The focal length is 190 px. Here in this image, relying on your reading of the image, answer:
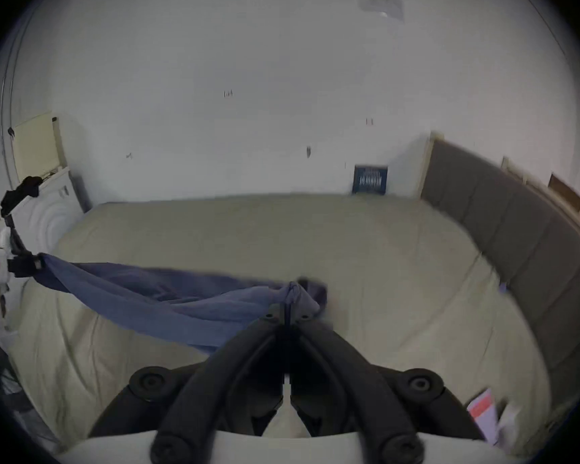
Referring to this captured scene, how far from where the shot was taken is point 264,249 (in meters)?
0.461

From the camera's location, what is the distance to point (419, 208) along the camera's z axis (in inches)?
20.18

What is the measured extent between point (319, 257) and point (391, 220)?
245mm

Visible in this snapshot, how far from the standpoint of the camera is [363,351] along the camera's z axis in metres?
0.254

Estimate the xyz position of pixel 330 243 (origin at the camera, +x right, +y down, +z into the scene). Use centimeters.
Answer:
(9.8, 2.7, 45.2)

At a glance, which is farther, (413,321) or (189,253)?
(189,253)

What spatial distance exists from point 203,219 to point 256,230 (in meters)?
0.213

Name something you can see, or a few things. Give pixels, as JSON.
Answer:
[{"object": "grey padded headboard", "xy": [513, 229]}]

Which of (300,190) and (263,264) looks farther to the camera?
(300,190)

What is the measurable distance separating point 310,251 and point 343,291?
0.421ft

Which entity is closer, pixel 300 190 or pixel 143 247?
pixel 143 247

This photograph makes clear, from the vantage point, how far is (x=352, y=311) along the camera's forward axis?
313 mm

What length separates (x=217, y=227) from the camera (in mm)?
552

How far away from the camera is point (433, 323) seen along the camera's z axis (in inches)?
10.14

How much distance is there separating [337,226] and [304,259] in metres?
0.145

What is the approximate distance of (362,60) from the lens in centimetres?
43.5

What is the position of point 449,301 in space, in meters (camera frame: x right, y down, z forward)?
(0.314, 0.142, 0.278)

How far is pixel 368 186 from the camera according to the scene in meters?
0.696
